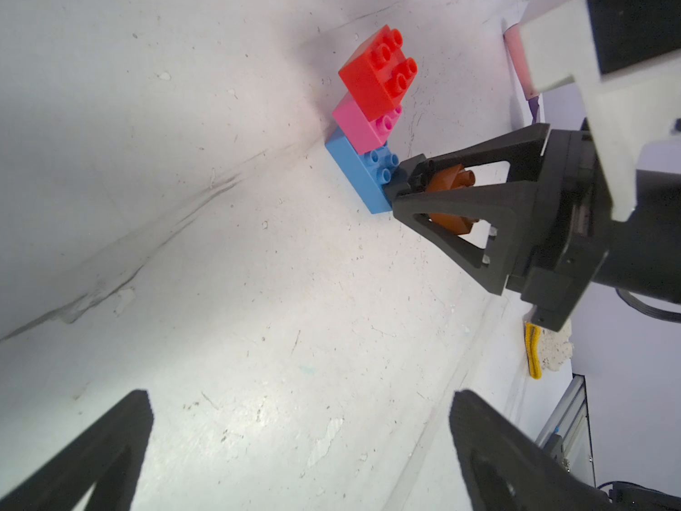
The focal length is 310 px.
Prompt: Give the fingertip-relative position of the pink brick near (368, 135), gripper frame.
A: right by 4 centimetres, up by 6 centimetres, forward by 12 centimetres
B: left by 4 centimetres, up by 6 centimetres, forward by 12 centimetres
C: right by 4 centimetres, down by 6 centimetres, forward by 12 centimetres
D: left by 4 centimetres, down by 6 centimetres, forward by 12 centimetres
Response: A

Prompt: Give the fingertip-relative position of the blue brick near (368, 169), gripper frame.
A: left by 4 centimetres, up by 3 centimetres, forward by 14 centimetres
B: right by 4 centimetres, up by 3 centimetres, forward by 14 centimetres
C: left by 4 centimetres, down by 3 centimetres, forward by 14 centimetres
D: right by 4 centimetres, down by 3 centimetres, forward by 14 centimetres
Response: B

